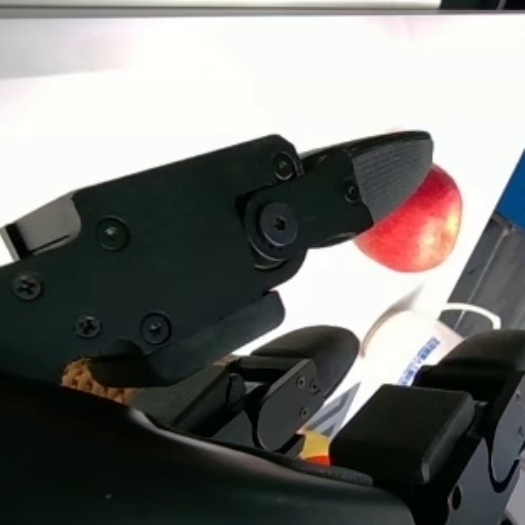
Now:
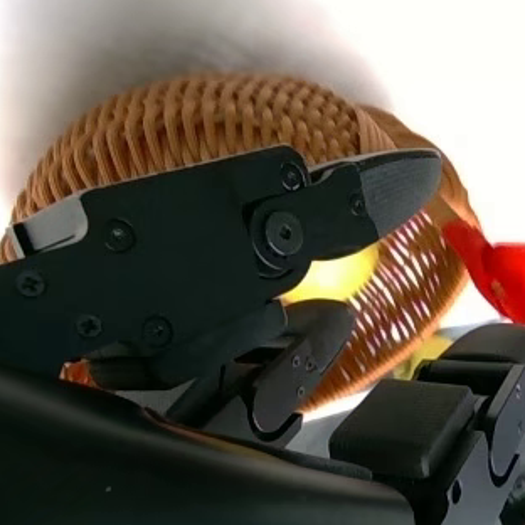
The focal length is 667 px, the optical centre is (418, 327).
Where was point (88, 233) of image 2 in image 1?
on the gripper
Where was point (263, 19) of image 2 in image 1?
hidden
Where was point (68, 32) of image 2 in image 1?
out of view
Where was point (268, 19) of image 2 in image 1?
hidden
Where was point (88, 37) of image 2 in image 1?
out of view
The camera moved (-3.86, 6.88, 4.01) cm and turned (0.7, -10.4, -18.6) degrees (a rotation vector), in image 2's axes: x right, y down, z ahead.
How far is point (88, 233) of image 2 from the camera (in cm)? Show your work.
In image 1: it moves with the camera, so can't triangulate
Depth ~ 7.2 cm
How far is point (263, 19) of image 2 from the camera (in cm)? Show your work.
In image 1: hidden, so can't triangulate
Depth ~ 26.0 cm
